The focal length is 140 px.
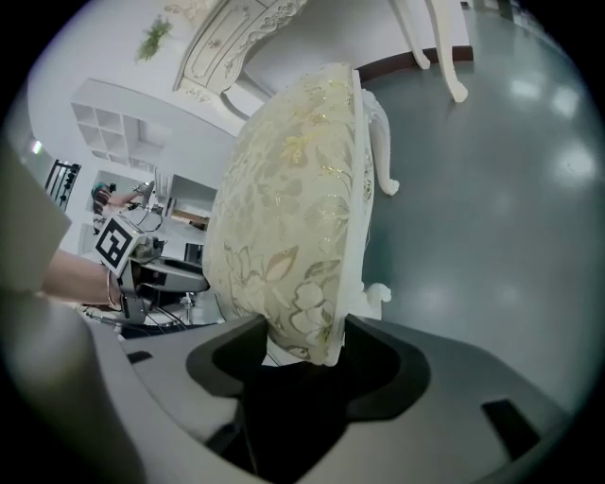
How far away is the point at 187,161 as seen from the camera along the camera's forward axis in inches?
33.16

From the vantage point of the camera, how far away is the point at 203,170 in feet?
3.128

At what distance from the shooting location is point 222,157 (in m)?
1.073

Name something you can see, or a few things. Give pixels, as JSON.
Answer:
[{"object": "cushion", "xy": [284, 216]}]

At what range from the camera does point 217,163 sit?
1044mm

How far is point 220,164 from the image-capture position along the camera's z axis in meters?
1.068

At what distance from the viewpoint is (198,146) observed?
0.888 meters

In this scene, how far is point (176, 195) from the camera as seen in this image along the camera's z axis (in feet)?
4.036
